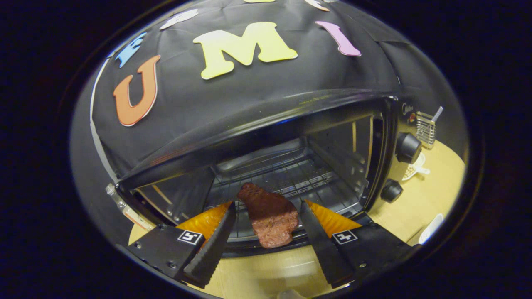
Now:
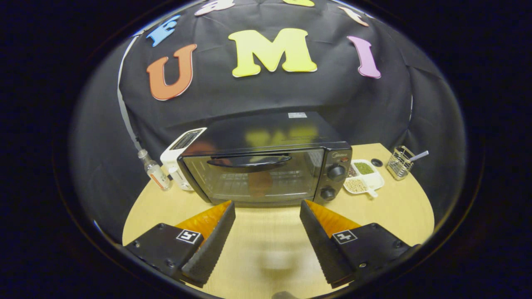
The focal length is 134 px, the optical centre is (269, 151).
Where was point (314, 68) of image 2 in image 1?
[294, 54]
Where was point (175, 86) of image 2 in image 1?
[140, 105]
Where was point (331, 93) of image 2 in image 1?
[321, 78]
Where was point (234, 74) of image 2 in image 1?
[204, 76]
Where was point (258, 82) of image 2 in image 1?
[234, 80]
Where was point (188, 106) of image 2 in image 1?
[158, 127]
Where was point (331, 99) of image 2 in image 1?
[324, 84]
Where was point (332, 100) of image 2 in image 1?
[325, 85]
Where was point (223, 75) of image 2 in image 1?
[191, 81]
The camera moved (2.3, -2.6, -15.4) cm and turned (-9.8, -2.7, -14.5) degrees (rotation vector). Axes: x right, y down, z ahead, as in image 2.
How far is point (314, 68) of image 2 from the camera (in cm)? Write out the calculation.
In image 1: (294, 54)
Lens distortion: too large to triangulate
Estimated depth ~ 43.3 cm
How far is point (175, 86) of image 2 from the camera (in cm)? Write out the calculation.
In image 1: (140, 105)
Lens distortion: too large to triangulate
Estimated depth ~ 42.7 cm
